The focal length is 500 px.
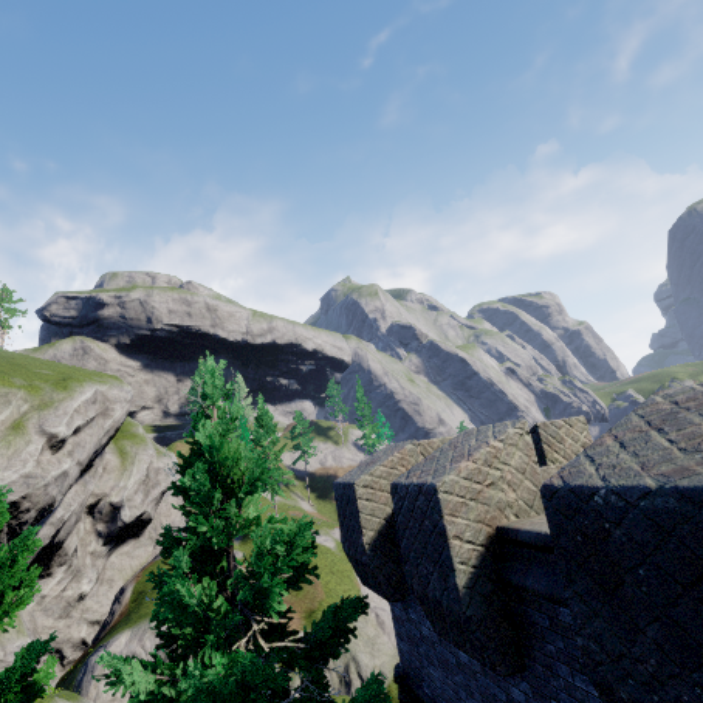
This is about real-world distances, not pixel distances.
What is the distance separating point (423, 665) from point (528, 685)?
2.86 meters

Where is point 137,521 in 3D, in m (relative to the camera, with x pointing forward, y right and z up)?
(49.35, -22.21, -17.41)

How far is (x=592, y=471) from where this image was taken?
11.1 feet

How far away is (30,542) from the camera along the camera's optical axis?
34.2 ft

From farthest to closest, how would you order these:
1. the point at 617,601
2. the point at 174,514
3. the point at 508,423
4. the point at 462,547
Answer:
the point at 174,514
the point at 508,423
the point at 462,547
the point at 617,601

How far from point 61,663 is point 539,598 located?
52.1 meters

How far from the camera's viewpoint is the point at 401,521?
20.1 feet

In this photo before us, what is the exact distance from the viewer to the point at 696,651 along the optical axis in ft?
8.71

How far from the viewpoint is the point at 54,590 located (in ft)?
135

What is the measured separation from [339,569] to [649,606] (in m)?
53.3

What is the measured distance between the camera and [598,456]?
3.56 metres

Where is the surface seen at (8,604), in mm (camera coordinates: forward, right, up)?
(9988, -7306, -5379)

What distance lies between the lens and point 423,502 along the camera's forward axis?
549 centimetres

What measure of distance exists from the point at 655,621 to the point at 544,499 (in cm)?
89

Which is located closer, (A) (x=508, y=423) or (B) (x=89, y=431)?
(A) (x=508, y=423)

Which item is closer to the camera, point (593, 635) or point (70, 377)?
point (593, 635)

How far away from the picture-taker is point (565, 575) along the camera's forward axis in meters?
3.48

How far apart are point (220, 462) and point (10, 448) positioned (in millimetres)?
32902

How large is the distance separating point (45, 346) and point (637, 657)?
8508 centimetres

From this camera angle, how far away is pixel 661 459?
119 inches

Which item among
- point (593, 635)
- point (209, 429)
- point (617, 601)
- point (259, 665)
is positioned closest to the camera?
point (617, 601)

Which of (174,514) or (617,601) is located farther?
(174,514)

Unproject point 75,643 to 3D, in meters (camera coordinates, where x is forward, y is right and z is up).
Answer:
(42.09, -24.45, -25.65)
